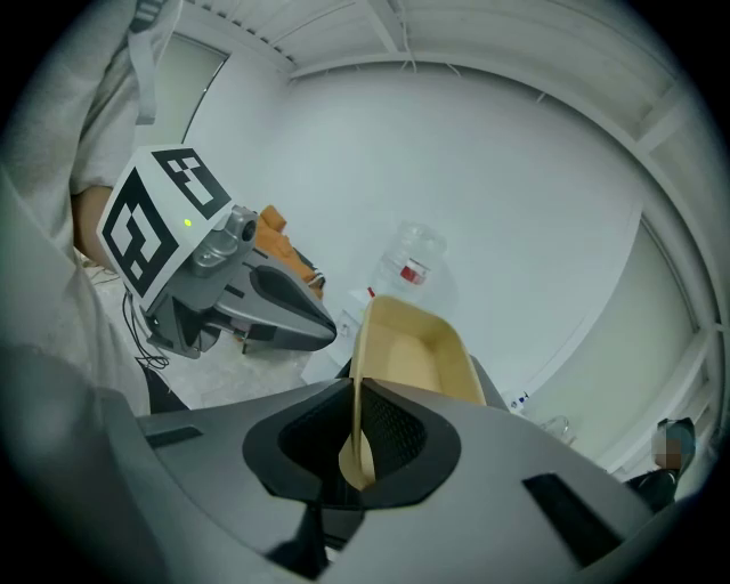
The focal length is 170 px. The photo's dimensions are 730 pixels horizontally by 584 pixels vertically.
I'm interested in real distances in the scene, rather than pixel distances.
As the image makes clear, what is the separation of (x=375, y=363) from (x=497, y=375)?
1.123m

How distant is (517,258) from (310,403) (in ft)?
3.656

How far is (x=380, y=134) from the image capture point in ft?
3.330

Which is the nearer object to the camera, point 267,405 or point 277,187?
point 267,405

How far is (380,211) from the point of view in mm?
1097

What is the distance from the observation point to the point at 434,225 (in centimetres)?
94.7

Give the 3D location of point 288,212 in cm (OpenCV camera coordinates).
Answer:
(-75.1, -79.9, 154.1)

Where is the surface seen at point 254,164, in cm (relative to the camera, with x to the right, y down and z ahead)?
(-149.1, -176.2, 180.6)

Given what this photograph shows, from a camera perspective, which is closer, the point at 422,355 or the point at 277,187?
the point at 422,355

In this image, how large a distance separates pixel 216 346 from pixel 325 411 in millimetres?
1419

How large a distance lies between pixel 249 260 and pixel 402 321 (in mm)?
156

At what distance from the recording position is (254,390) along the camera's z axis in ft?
3.024

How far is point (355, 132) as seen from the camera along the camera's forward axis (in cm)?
110.3

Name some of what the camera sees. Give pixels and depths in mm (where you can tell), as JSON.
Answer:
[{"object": "tub", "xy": [416, 342], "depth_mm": 184}, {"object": "thin wall", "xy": [355, 439]}]

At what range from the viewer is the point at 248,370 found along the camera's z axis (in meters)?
1.004

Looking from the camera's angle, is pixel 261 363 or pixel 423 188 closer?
pixel 423 188

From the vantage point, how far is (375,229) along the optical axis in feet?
3.703

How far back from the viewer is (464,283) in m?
0.896
